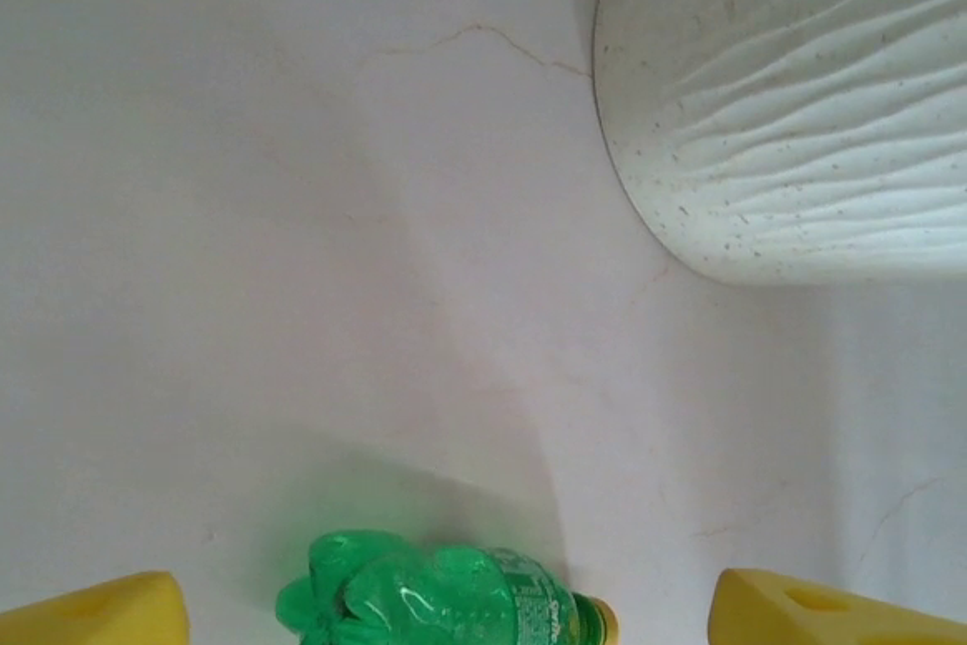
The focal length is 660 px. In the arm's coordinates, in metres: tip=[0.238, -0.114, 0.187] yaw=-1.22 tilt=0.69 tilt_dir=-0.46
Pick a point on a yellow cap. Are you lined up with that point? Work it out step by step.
Yellow cap: pixel (608, 629)
Spot straight below the gripper: (212, 461)
Gap right in the image ≈ 0.166 m
Gap up in the image ≈ -0.087 m
Image right, in the arm's axes = (cos(yaw), sin(yaw)) = (cos(-1.22), sin(-1.22)) = (0.344, -0.939)
Image up, in the arm's axes = (-sin(yaw), cos(yaw)) = (0.939, 0.344)
Move = gap right · image right + gap up · image up = 0.166 · (0.344, -0.939) + (-0.087) · (0.939, 0.344) = (-0.025, -0.186) m
Goal = tip + move = (0.238, -0.114) + (-0.025, -0.186) = (0.213, -0.300) m
Length of the move = √((-0.025)² + (-0.186)²) = 0.188 m
Lined up (within 0.02 m)? 0.188 ≥ 0.02, so no
